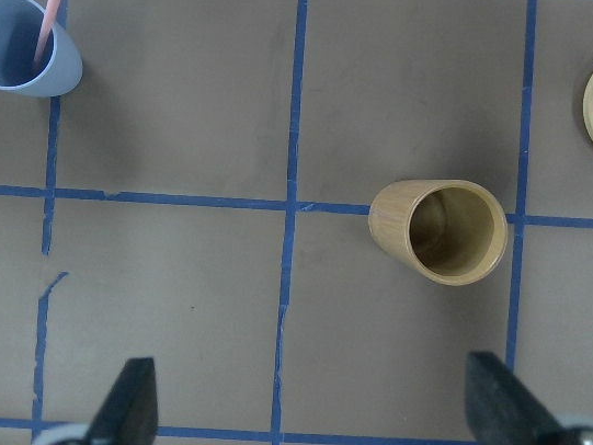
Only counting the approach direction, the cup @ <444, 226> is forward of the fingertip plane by 34.5 centimetres.
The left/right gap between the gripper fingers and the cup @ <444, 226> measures 16.0 centimetres to the right.
